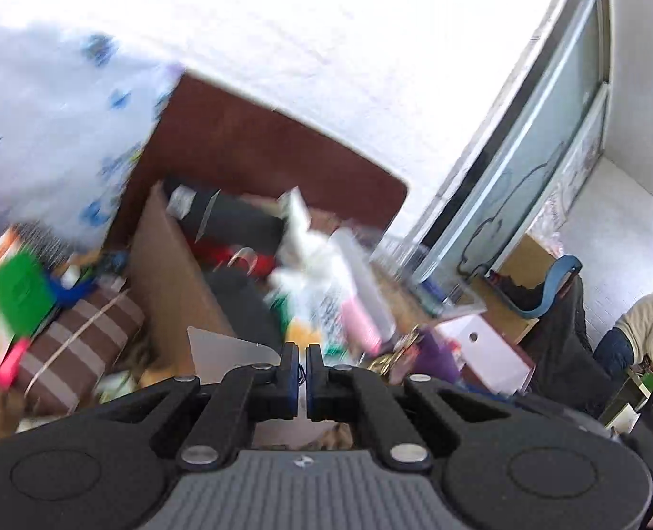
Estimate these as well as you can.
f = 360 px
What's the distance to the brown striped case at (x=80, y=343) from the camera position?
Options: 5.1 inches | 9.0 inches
9.0 inches
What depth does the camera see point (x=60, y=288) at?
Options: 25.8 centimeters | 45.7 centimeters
25.8 centimeters
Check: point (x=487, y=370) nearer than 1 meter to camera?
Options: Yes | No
Yes
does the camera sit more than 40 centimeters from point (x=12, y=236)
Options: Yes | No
No
